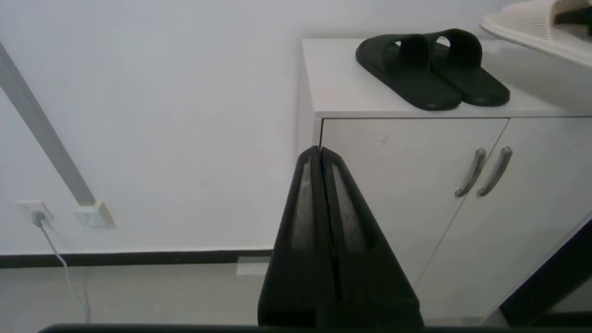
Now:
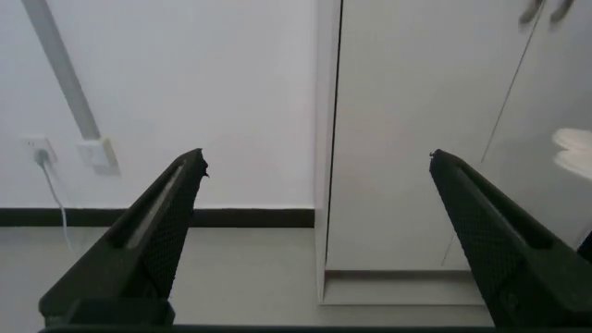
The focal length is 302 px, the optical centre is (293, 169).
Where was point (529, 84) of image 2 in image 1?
[461, 225]
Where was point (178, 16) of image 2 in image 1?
[167, 114]
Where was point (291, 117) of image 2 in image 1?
[273, 187]
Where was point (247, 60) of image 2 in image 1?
[233, 147]
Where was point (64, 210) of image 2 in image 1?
[59, 255]
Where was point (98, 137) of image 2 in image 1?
[93, 202]
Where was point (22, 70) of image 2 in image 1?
[14, 154]
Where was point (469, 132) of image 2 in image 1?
[416, 249]
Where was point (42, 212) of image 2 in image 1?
[40, 257]
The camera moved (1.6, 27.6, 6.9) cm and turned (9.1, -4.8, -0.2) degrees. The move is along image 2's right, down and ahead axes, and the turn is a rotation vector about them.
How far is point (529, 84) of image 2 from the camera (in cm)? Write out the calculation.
Same point in image 1: (461, 225)
Lens distortion: small
Corrected for the turn = (461, 225) rotated by (-9.1, 4.8, 0.2) degrees = (504, 282)
Disparity in y = 282 - 84 = 198 px
Pixels from centre = 282 - 169 = 113 px
Depth = (focal length · move down - pixels from centre · move ahead) / disparity = (302 · 27.6 - 113 · 6.9) / 198 = (8335.2 - 779.7) / 198 = 7555.5 / 198 = 38.2 cm
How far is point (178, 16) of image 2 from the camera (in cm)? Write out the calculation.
Same point in image 1: (167, 114)
Lens distortion: small
Corrected for the turn = (167, 114) rotated by (-9.1, 4.8, 0.2) degrees = (198, 163)
Disparity in y = 163 - 16 = 147 px
Pixels from centre = 163 - 169 = -6 px
Depth = (focal length · move down - pixels from centre · move ahead) / disparity = (302 · 27.6 - (-6) · 6.9) / 147 = (8335.2 - (-41.4)) / 147 = 8376.6 / 147 = 57.0 cm
